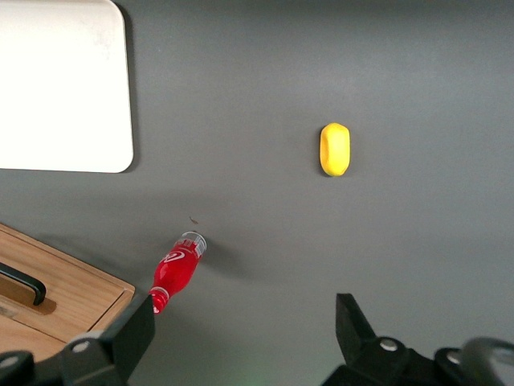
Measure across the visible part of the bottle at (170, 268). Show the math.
Real size: about 5.0 cm
Opposite edges: (160, 261), (188, 282)
Size in pixels = sqrt((188 - 160)^2 + (282 - 261)^2) = 35 px
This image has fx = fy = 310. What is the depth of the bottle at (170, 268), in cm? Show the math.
Depth = focal length * real size / size in pixels = 310 * 5.0 / 35 = 44.3 cm
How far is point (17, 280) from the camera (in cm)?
43.5
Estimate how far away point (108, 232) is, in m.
0.56
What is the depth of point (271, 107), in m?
0.49
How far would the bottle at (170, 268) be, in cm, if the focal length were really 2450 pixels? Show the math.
Depth = focal length * real size / size in pixels = 2450 * 5.0 / 35 = 350.0 cm
